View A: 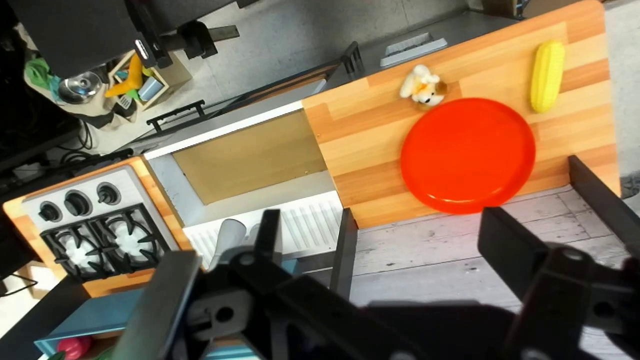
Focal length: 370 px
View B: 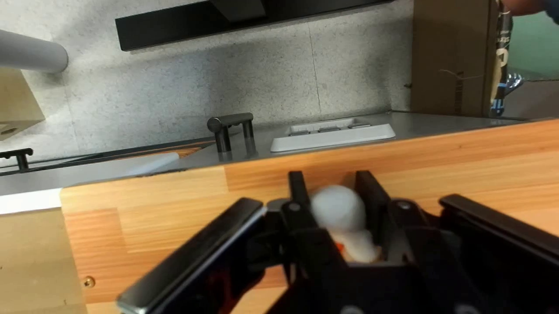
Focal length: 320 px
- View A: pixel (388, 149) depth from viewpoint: 57.6 centimetres.
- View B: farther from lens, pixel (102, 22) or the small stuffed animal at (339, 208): Pixel (102, 22).
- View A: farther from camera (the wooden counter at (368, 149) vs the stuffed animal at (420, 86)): The wooden counter.
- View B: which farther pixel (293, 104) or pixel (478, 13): Pixel (293, 104).
